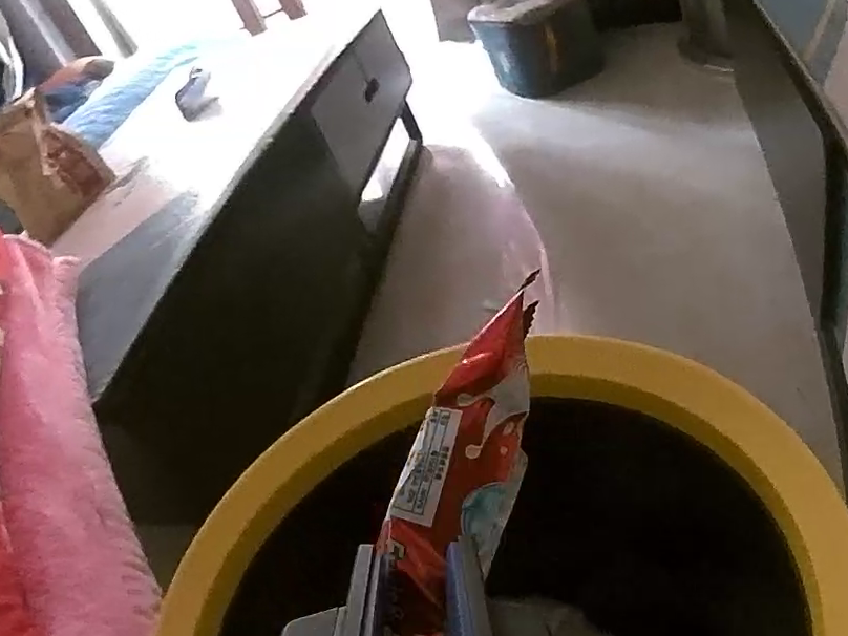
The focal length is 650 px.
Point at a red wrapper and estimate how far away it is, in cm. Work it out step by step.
Position in the image: (462, 472)
Edges: (394, 493), (502, 530)
Size in pixels = √((502 - 394)² + (530 - 493)²) = 114 px
Real size ≈ 2.5 cm
Depth = focal length × real size / size in pixels = 650 × 2.5 / 114 = 14.3 cm
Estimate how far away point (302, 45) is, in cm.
121.0
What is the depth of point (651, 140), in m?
1.262
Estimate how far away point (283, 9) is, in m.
2.117
